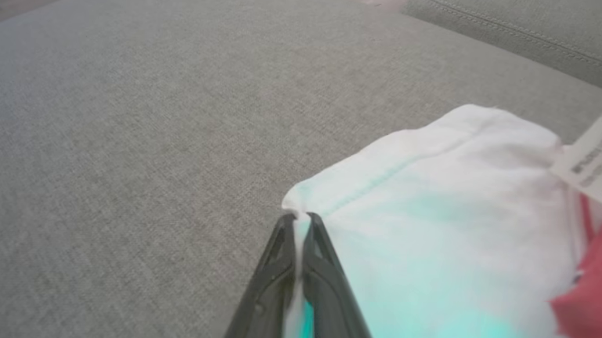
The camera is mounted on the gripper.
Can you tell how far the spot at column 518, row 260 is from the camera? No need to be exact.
I'd estimate 9 centimeters.

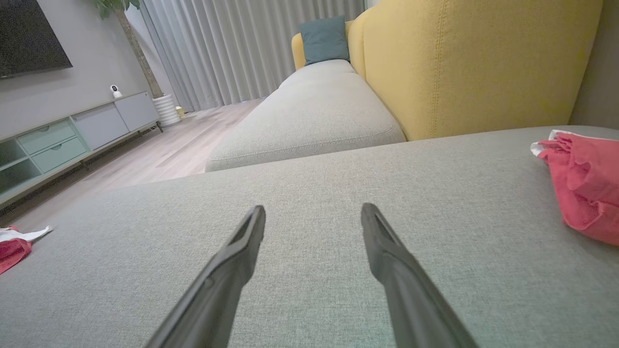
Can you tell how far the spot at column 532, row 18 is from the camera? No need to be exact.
I'd estimate 37 centimeters.

